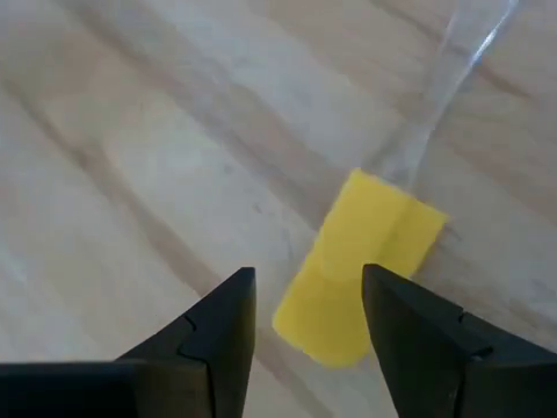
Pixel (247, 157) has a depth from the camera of 14.1 cm.
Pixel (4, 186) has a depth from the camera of 17.6 cm.
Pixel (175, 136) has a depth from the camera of 15.1 cm.
